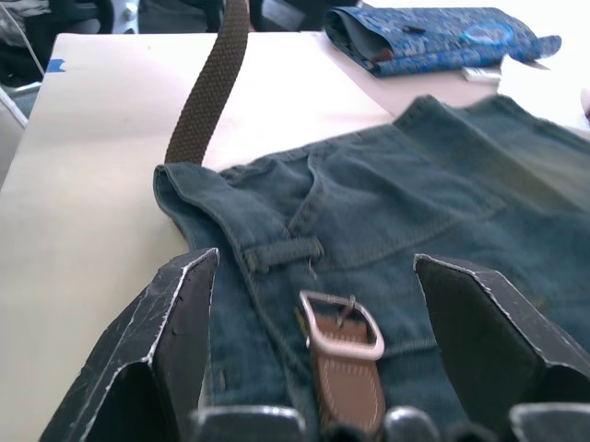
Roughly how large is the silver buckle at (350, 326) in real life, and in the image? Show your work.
Real size ≈ 3.6 cm
Opposite edges: (307, 321), (380, 331)
Size in the image = √((380 − 307)² + (331 − 321)²) = 74 px
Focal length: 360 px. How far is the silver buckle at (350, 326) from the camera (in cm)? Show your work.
Distance from the camera = focal length × real size / size in the image = 360 × 3.6 / 74 = 17.5 cm
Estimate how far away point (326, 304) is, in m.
0.20
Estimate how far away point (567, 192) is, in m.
0.32
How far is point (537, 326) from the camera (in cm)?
6.4
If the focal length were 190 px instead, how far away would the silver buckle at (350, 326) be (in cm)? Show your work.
Distance from the camera = focal length × real size / size in the image = 190 × 3.6 / 74 = 9.2 cm
